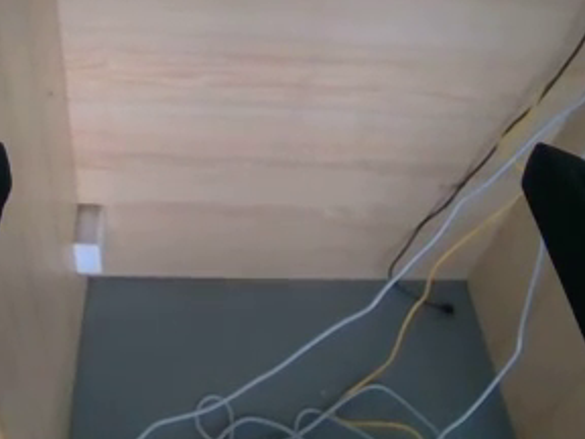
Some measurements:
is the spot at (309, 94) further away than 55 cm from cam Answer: yep
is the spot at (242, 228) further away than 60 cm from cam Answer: yep
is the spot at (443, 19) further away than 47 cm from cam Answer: yep
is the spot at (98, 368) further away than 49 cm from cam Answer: yep
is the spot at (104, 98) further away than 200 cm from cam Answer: nope
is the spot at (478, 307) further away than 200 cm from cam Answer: nope
